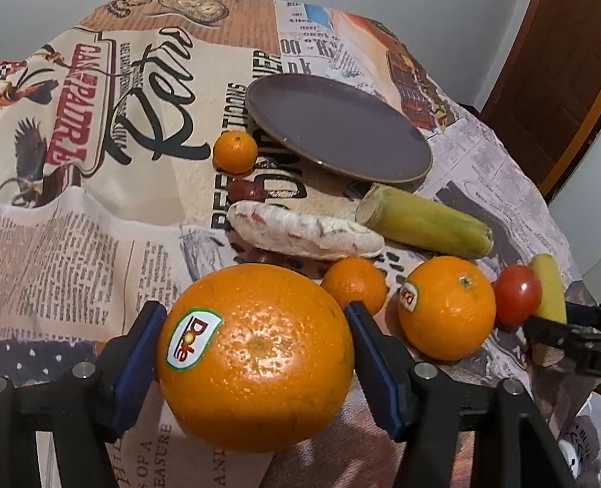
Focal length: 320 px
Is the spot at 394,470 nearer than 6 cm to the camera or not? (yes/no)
no
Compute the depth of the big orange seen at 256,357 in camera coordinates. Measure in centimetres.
8.4 cm
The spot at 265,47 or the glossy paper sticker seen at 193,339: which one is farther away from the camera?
the spot at 265,47
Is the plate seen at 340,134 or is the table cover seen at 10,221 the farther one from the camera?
the plate
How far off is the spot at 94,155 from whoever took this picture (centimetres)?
20.9 cm
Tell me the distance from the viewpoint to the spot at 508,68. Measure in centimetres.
161.0 cm
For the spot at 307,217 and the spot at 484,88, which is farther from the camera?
the spot at 484,88
